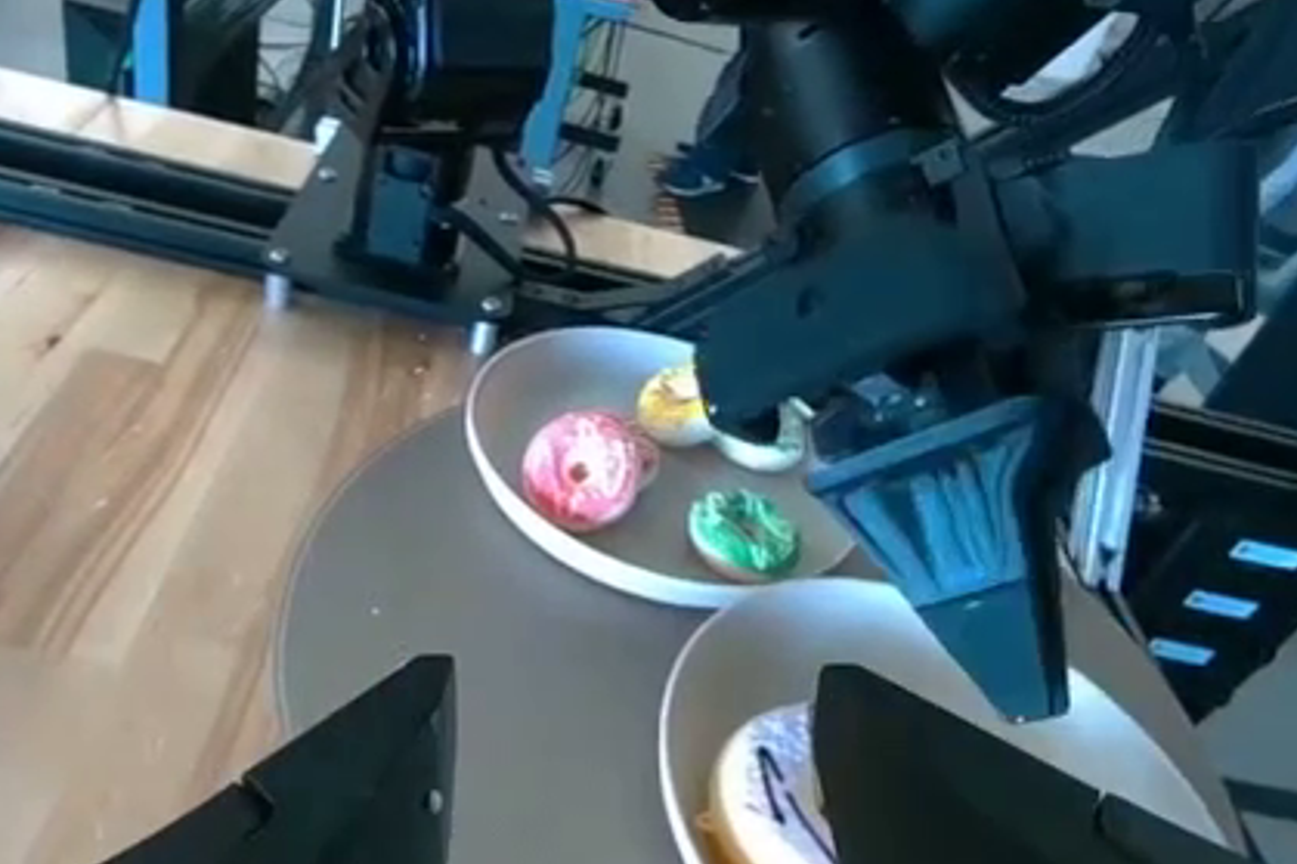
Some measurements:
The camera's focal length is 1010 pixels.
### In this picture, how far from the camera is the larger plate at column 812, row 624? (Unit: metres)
The larger plate at column 812, row 624 appears at a camera distance of 0.401 meters.

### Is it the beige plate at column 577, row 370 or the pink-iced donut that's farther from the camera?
Depth comparison of the beige plate at column 577, row 370 and the pink-iced donut: the farther is the beige plate.

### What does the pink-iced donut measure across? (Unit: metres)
To fit around the pink-iced donut, the fingers should spread 0.053 meters.

